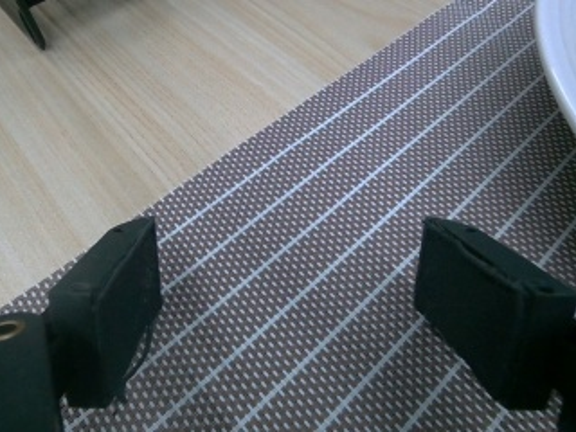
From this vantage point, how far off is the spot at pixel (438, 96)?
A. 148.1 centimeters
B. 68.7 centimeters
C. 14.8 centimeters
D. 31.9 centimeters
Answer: C. 14.8 centimeters
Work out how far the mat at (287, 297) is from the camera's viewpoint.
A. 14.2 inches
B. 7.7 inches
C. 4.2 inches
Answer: C. 4.2 inches
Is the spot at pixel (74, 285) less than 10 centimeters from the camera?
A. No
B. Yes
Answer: B. Yes
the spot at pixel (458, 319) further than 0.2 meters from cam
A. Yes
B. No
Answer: B. No
